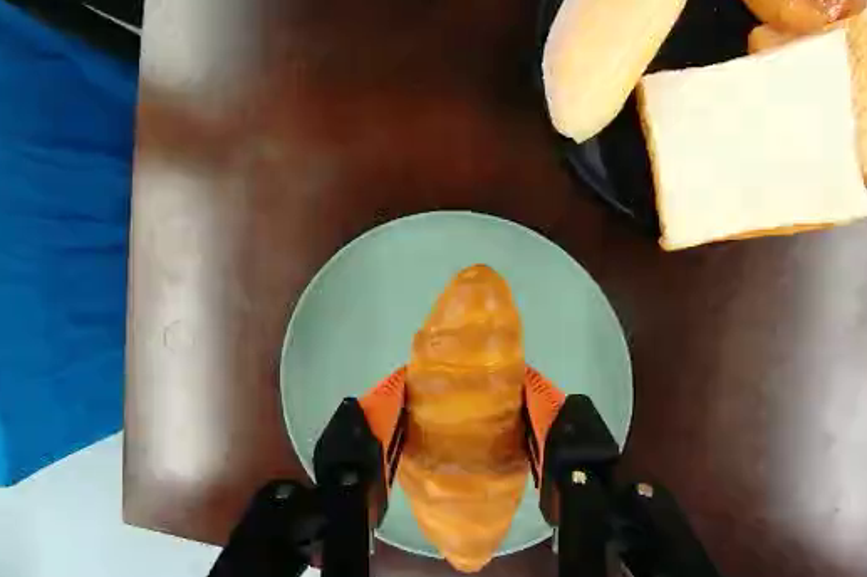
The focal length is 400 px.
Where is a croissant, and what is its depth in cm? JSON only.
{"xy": [470, 337], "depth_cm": 16.3}
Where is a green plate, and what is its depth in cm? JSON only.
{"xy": [347, 311], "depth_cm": 30.7}
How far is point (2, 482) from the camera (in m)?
0.705
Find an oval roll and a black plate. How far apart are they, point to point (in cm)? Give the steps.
Oval roll: pixel (616, 39), depth ≈ 22.2 cm
Black plate: pixel (609, 175), depth ≈ 27.6 cm
Offset in the image plane ≈ 6.0 cm
Depth offset = 27.6 − 22.2 = 5.4 cm
Total distance = √(offset in the image plane² + depth offset²) = √(6.0² + 5.4²) = 8.1 cm
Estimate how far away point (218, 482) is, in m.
0.342
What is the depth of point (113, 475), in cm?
121.4
